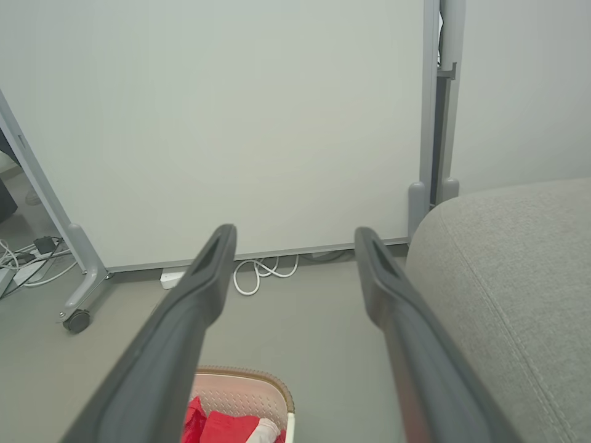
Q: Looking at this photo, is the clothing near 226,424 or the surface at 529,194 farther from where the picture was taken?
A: The clothing near 226,424
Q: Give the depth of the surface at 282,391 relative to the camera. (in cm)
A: 42.8 cm
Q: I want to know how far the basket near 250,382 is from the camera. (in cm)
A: 46.4 cm
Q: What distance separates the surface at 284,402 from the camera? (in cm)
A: 42.1 cm
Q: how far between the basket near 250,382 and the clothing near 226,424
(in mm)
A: 86 mm
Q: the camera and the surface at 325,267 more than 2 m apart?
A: No
